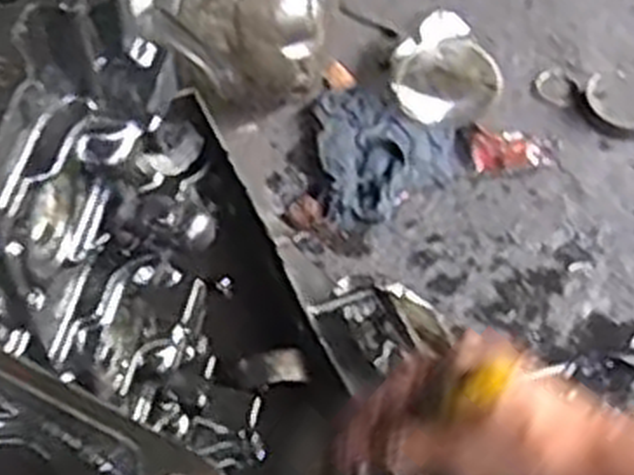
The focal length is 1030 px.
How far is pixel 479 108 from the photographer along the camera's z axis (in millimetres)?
994

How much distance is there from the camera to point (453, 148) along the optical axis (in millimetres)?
979

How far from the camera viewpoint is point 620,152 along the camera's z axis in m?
0.992

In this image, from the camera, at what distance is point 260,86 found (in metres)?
0.922

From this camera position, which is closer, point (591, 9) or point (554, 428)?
point (554, 428)

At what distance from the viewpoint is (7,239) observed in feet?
1.369

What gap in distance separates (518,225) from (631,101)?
192 mm

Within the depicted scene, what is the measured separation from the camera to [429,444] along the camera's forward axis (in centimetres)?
49.1

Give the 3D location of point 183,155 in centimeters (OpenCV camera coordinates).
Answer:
(-12.5, -7.7, 96.5)

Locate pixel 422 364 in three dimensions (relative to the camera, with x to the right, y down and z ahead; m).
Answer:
(0.052, 0.063, 0.514)

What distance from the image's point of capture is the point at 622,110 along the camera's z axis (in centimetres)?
101.1

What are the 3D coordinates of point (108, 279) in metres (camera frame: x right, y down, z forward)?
(-0.107, 0.021, 0.530)

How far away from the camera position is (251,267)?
876 millimetres

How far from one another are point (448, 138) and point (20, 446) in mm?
703

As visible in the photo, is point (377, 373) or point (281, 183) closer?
point (377, 373)

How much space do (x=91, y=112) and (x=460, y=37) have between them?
0.626 meters

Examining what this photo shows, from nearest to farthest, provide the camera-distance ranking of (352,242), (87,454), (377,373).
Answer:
(87,454)
(377,373)
(352,242)

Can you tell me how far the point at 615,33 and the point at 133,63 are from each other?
2.404 ft

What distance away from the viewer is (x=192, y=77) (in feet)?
3.057

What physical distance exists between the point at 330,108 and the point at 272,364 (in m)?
0.286

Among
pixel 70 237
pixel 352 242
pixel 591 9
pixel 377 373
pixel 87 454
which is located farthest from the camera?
pixel 591 9

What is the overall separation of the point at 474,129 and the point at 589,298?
0.193 meters

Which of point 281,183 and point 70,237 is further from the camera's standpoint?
point 281,183
